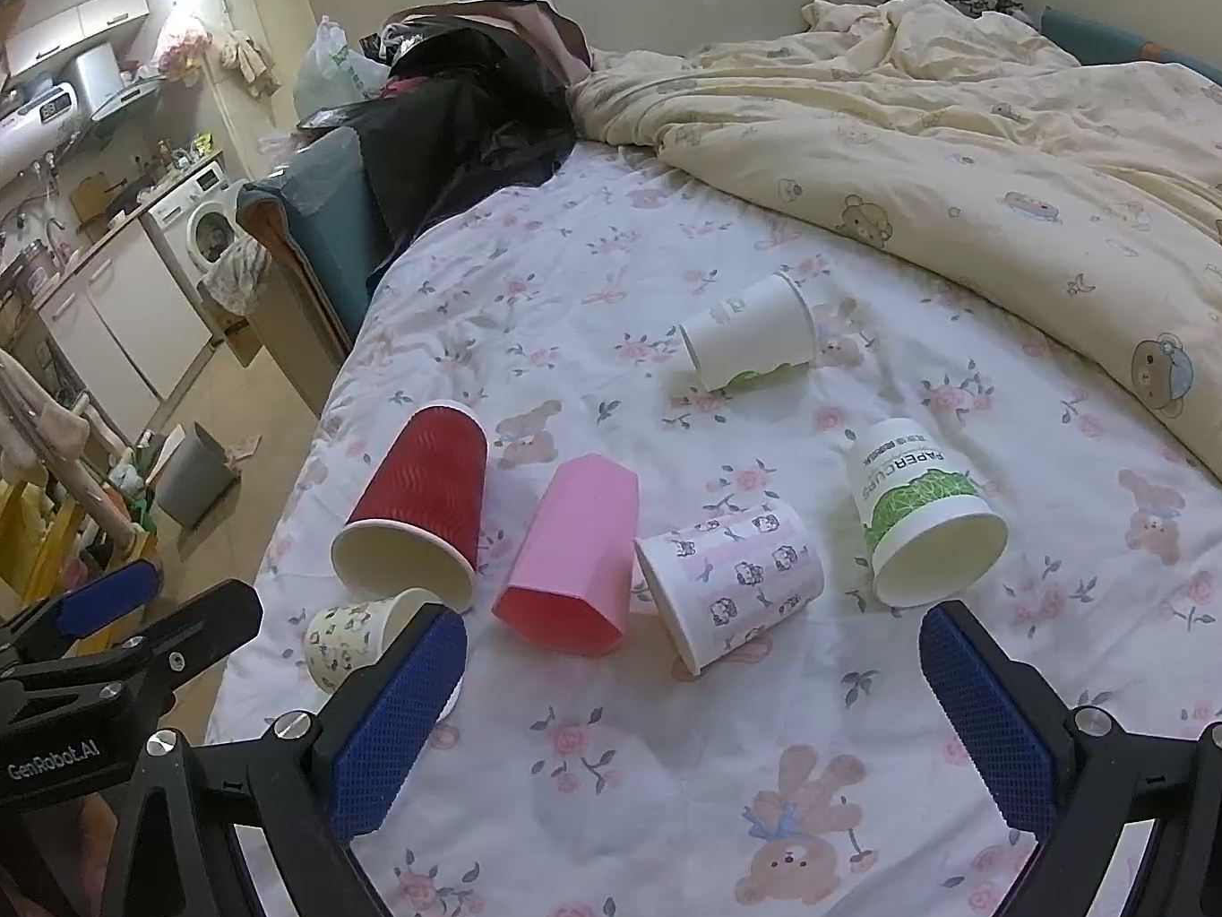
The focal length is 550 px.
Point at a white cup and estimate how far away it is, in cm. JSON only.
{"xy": [752, 333], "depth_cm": 35.6}
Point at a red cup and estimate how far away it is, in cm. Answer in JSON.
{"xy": [414, 523], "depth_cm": 24.9}
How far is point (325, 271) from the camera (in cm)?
47.9
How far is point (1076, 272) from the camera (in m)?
0.308
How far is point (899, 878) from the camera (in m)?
0.167
